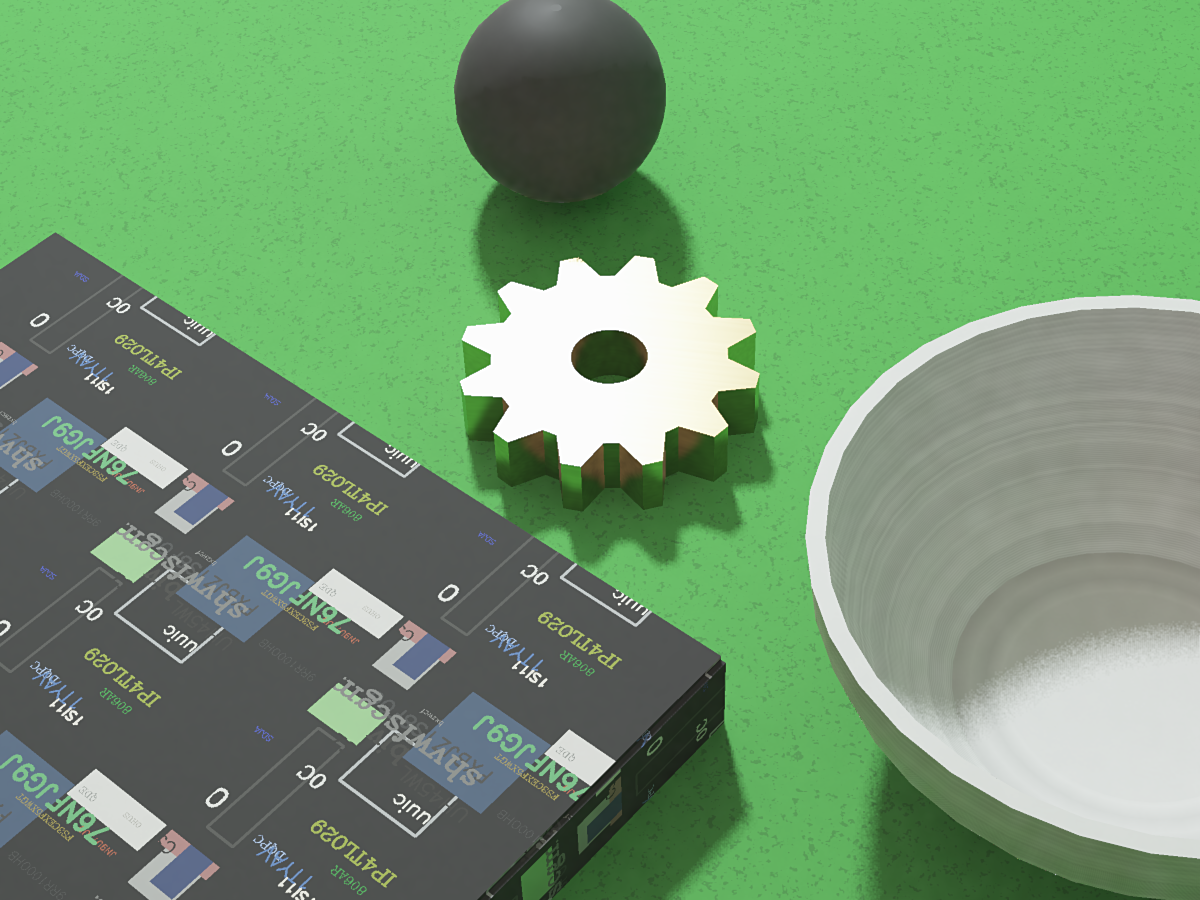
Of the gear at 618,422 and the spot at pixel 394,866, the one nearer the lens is the spot at pixel 394,866.
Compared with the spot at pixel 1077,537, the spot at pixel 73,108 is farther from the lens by ninety-nine millimetres.
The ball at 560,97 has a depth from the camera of four hundred twenty-six millimetres.
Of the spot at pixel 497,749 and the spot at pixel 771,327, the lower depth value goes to the spot at pixel 497,749.
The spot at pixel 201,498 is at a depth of three hundred eighty millimetres.
